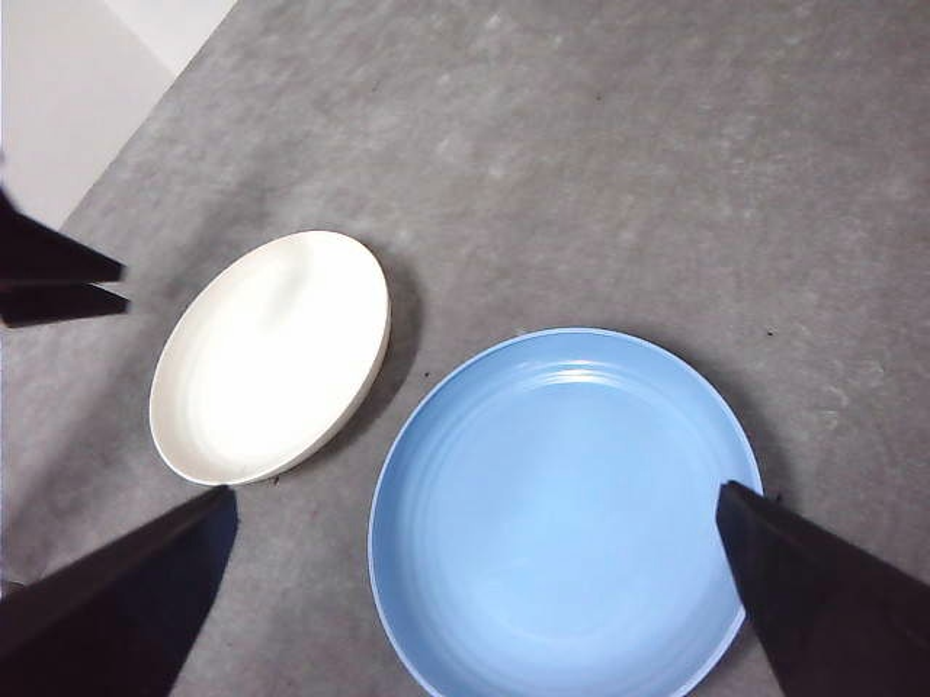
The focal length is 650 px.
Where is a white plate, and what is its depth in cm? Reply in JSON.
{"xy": [272, 356], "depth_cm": 48.3}
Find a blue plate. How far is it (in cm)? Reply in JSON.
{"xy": [547, 559], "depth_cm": 32.9}
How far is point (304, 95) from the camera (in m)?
0.648
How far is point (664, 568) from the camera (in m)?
0.305
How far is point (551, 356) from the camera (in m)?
0.368
